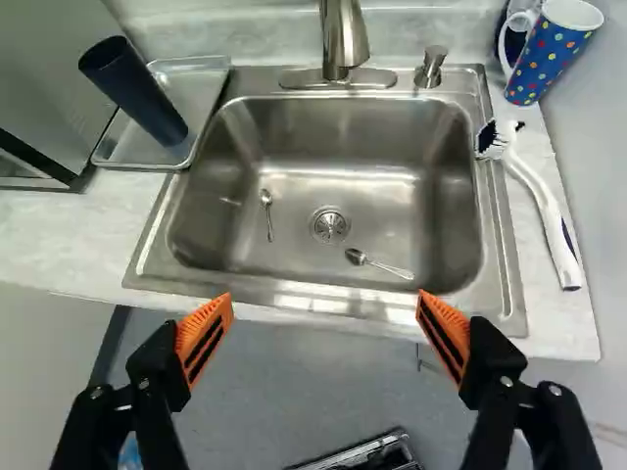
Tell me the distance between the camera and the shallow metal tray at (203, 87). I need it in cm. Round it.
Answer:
55
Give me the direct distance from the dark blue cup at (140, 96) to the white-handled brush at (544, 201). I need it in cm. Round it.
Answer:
68
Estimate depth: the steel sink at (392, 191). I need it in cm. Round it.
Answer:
64
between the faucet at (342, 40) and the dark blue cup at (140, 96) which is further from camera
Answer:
dark blue cup
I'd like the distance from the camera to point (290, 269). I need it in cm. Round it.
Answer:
60
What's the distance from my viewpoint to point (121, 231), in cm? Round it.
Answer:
44
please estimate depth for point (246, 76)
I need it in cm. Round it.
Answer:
55
